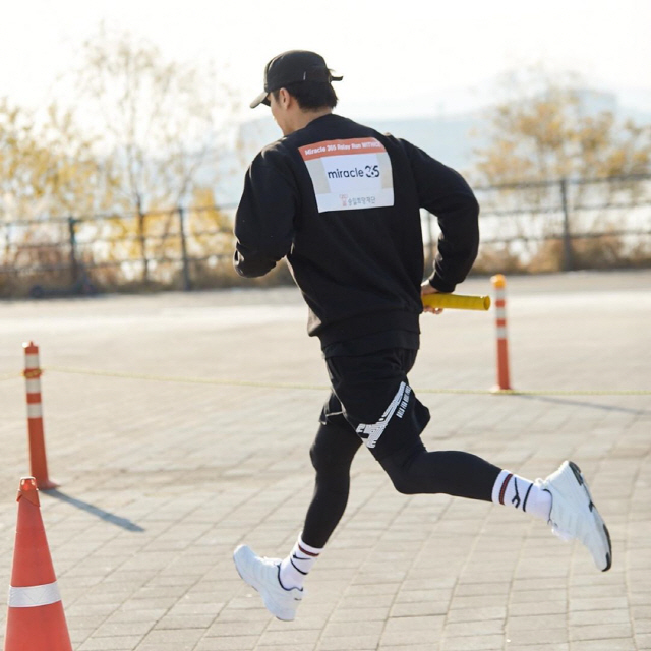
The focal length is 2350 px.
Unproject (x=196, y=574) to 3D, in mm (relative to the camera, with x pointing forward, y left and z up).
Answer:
(9648, 529, -1022)

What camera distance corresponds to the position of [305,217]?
24.2 ft

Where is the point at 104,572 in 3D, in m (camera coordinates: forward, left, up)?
(9.81, 0.92, -1.03)

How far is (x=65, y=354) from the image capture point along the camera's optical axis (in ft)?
89.4

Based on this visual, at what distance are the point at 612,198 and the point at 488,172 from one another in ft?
12.5

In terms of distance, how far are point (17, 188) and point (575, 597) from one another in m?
45.3

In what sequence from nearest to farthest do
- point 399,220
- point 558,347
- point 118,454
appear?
point 399,220 < point 118,454 < point 558,347

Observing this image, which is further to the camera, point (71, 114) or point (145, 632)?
point (71, 114)

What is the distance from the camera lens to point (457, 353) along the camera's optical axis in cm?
2424

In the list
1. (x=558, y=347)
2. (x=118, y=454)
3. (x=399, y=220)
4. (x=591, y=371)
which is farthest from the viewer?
(x=558, y=347)

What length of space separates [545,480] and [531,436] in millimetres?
7712

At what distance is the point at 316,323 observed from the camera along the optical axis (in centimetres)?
754

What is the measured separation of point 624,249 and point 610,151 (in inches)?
159

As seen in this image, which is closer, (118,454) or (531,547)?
(531,547)

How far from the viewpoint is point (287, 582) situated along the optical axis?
815cm

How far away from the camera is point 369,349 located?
7.35 metres

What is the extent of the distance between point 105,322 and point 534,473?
76.3ft

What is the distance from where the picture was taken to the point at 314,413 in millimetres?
17615

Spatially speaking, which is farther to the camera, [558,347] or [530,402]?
[558,347]

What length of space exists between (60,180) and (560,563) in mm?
44496

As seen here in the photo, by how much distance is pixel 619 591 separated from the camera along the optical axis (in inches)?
342

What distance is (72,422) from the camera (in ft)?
58.5

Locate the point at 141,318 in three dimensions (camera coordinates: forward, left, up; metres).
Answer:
(36.31, 2.84, 0.10)
